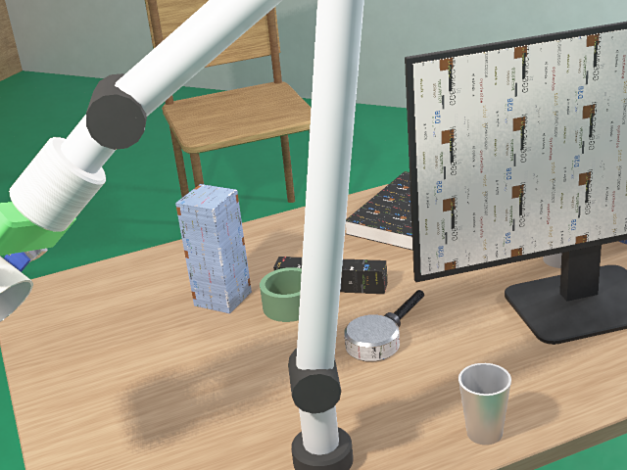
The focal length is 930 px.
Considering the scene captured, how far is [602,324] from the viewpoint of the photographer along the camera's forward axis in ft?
4.71

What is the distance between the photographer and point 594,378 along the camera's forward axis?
133.8 cm

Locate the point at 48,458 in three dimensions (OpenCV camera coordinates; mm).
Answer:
(-368, 311, 1293)

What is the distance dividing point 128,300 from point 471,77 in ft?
2.41

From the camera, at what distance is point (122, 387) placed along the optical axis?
1420 millimetres

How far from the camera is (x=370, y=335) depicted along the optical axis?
1.42 metres

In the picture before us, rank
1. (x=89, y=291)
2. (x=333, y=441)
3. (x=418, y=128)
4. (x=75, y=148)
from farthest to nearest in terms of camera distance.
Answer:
(x=89, y=291) > (x=418, y=128) > (x=333, y=441) > (x=75, y=148)

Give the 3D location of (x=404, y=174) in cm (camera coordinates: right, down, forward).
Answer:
(18.7, -12.5, 191.8)

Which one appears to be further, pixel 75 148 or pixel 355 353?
pixel 355 353

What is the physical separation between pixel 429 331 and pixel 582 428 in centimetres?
30.8

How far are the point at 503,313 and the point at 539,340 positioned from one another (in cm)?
8.9

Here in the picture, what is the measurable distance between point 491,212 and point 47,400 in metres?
0.72

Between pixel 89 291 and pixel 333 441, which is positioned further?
pixel 89 291

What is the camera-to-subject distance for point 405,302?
152.0 centimetres

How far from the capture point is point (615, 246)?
1.65 m

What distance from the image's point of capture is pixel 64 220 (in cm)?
101.0

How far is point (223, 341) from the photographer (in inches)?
59.19
